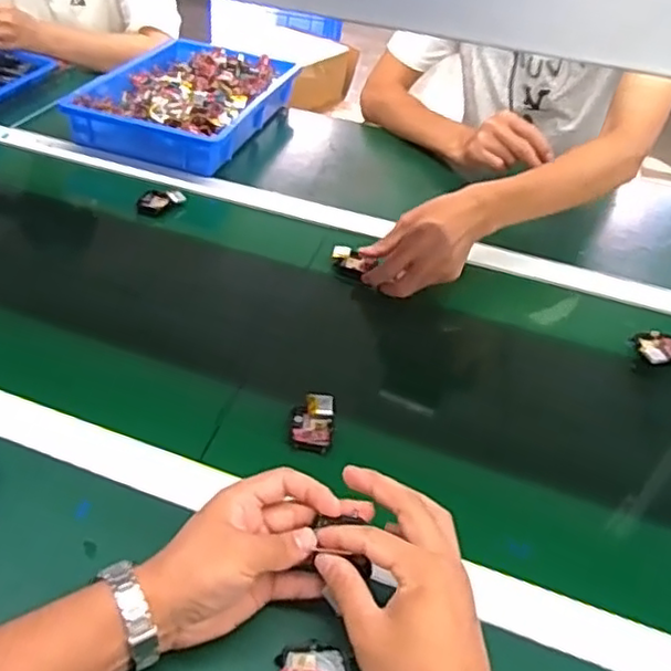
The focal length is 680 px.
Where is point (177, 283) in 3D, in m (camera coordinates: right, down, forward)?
(-0.383, -0.127, 1.593)

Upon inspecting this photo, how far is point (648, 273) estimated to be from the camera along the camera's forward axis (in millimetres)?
2481

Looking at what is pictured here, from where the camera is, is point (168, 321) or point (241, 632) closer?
point (241, 632)

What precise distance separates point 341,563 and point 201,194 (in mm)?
535

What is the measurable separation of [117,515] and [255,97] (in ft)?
2.205

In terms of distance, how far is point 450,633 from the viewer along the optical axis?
1.301 ft

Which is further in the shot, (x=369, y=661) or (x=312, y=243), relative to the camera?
(x=312, y=243)

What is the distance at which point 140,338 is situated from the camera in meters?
1.581

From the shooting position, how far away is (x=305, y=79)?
7.888 ft

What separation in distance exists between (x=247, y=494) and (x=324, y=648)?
107 mm

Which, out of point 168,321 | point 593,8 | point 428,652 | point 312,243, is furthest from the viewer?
point 168,321

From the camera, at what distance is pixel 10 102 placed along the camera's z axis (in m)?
0.922

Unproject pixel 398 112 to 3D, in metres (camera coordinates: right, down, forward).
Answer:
(0.088, -0.332, 1.006)

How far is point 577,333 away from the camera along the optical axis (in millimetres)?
1212

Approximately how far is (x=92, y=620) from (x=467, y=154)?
0.721 meters

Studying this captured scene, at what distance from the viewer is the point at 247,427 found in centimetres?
58.2

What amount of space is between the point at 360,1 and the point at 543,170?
1.761ft

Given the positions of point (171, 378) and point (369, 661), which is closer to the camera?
point (369, 661)

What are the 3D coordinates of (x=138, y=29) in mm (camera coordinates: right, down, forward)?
(-341, -529, 1107)

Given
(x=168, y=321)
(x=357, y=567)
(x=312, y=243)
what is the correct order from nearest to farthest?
(x=357, y=567), (x=312, y=243), (x=168, y=321)

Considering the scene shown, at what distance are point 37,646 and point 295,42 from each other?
2477 mm

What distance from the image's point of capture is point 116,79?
3.205 feet

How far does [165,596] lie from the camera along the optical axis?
0.406 m
